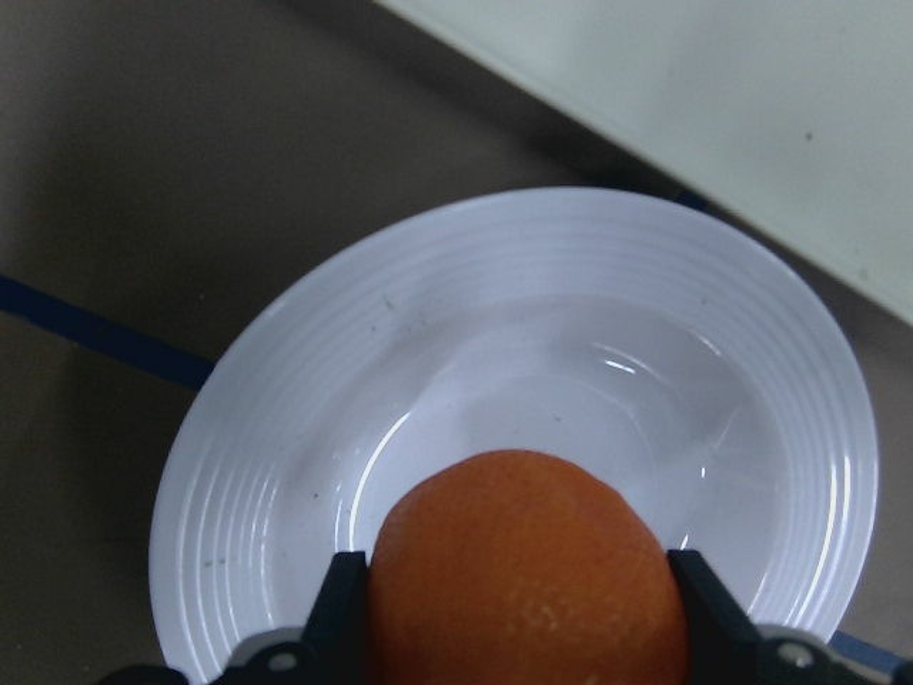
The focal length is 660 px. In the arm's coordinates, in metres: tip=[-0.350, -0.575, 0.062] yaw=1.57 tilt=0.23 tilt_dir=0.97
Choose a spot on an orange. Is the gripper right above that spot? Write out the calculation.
Orange: pixel (518, 571)
Spot straight below the gripper: (462, 472)
Error right in the picture ≈ -0.006 m, ignoring height (the point only appears right of the landing spot because of the viewpoint)
Error up in the picture ≈ 0.022 m, ignoring height (the point only appears below the landing spot because of the viewpoint)
Picture right, in the arm's axes = (cos(yaw), sin(yaw)) = (cos(1.57), sin(1.57)) = (0.001, 1.000)
Picture up, in the arm's axes = (-sin(yaw), cos(yaw)) = (-1.000, 0.001)
Move = error right * picture right + error up * picture up = -0.006 * (0.001, 1.000) + 0.022 * (-1.000, 0.001) = (-0.022, -0.006) m
New position = tip + move = (-0.350, -0.575) + (-0.022, -0.006) = (-0.372, -0.581) m
Distance to move = sqrt((-0.022)^2 + (-0.006)^2) = 0.023 m
Lined up (within 0.02 m)? 0.023 >= 0.02, so no
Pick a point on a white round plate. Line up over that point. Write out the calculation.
White round plate: pixel (609, 331)
Spot straight below the gripper: (462, 472)
Error right in the picture ≈ 0.042 m
Error up in the picture ≈ 0.050 m
Picture right, in the arm's axes = (cos(yaw), sin(yaw)) = (cos(1.57), sin(1.57)) = (0.001, 1.000)
Picture up, in the arm's axes = (-sin(yaw), cos(yaw)) = (-1.000, 0.001)
Move = error right * picture right + error up * picture up = 0.042 * (0.001, 1.000) + 0.050 * (-1.000, 0.001) = (-0.050, 0.042) m
New position = tip + move = (-0.350, -0.575) + (-0.050, 0.042) = (-0.400, -0.533) m
Distance to move = sqrt((-0.050)^2 + 0.042^2) = 0.065 m
Lined up before moving (within 0.02 m)? 0.065 >= 0.02, so no
